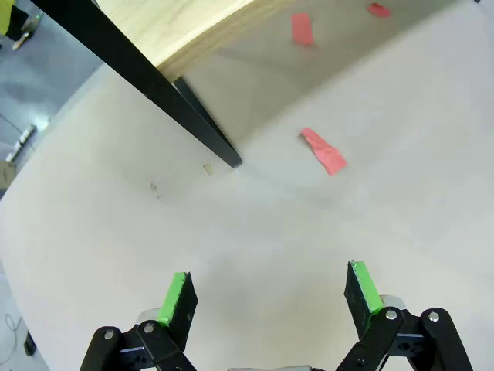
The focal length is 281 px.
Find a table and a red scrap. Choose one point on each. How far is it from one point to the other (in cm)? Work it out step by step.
Table: at (231, 233), depth ≈ 24.7 cm
Red scrap: at (322, 149), depth ≈ 24.1 cm
Difference across the image ≈ 11.0 cm
Depth difference = 24.7 - 24.1 = 0.6 cm
Straight-line distance = √(difference across the image² + depth difference²) = √(11.0² + 0.6²) = 11.0 cm
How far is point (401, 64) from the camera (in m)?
0.236
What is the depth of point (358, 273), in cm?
12.0
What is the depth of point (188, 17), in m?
0.098
